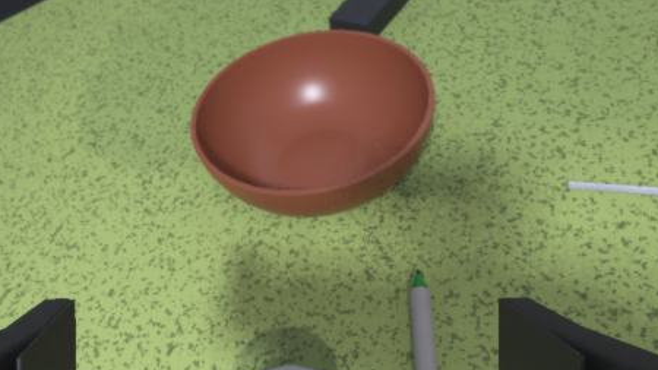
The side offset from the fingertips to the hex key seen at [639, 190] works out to 183 mm to the right.
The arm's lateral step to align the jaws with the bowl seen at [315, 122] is 34 mm to the right.
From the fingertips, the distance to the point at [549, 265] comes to 197 mm.
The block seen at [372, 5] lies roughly 346 mm from the fingertips.
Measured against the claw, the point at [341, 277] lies right.
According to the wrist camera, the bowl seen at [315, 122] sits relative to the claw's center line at 51 mm up.
